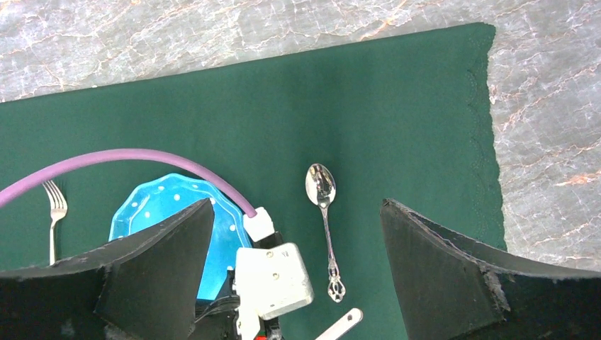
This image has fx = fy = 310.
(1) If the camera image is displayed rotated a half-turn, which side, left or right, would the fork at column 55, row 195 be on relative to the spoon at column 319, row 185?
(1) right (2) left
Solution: (1)
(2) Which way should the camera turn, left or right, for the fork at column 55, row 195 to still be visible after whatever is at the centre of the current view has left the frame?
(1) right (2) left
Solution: (2)
